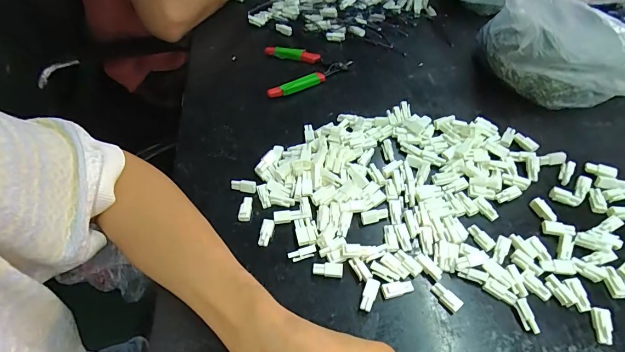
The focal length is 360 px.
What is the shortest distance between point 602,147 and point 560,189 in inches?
3.57

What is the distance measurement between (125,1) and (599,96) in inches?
28.23

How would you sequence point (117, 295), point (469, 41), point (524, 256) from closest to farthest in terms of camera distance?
1. point (524, 256)
2. point (469, 41)
3. point (117, 295)

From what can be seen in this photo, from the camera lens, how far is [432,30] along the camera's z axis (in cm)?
53.1

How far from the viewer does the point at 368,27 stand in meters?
0.525

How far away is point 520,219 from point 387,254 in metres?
0.134

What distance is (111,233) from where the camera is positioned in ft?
1.017

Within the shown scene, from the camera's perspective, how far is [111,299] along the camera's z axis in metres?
1.055

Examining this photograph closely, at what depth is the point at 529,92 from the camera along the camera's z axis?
1.345 feet

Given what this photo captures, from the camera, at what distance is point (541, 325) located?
0.276 meters

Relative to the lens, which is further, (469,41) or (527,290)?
(469,41)

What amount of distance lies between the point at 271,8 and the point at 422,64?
26.5 cm

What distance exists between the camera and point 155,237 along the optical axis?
29.7 centimetres

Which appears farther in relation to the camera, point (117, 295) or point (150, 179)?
point (117, 295)

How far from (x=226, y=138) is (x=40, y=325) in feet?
0.783

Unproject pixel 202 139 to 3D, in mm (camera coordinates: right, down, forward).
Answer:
(-127, -42, 412)

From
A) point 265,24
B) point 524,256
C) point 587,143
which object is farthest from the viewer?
point 265,24

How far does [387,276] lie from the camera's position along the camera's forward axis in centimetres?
30.0

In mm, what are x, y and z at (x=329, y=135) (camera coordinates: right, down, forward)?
(19, -44, 390)

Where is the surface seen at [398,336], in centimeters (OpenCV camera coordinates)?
(6.6, 12.4, 27.7)

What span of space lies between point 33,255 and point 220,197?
0.160 meters

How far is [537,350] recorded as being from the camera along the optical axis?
26.7 cm
